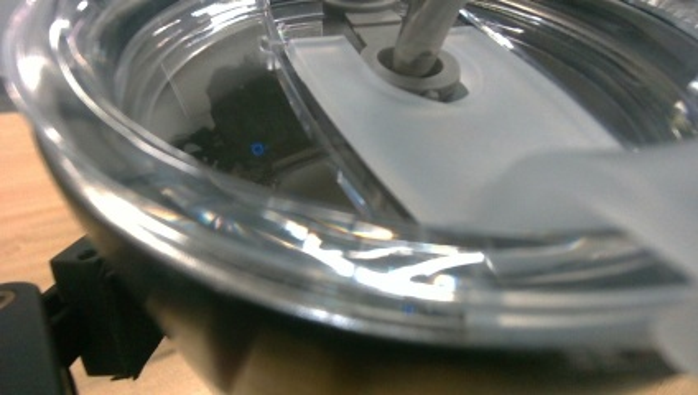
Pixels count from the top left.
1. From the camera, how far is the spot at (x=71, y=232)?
approximately 28.5cm
